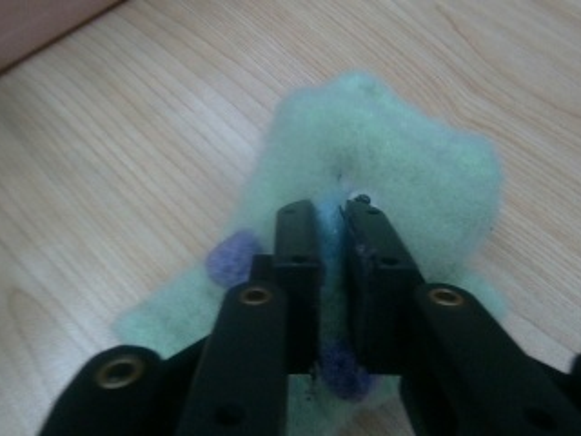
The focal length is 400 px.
depth from camera for the green gloves at pixel (385, 137)
=> around 9.1 cm
depth from camera for the spot at (220, 29)
=> around 18.9 cm
depth from camera for the spot at (142, 68)
=> around 17.8 cm
depth from camera for the spot at (545, 160)
=> around 16.5 cm
depth from camera for the spot at (200, 222)
=> around 15.0 cm
depth from camera for the spot at (111, 99)
=> around 17.1 cm
Which of the two, the spot at (177, 126) or the spot at (128, 289), is further from the camera?
=> the spot at (177, 126)
What is the distance between the spot at (220, 29) and the green gloves at pixel (385, 137), measured point to point?
=> around 13.3 cm
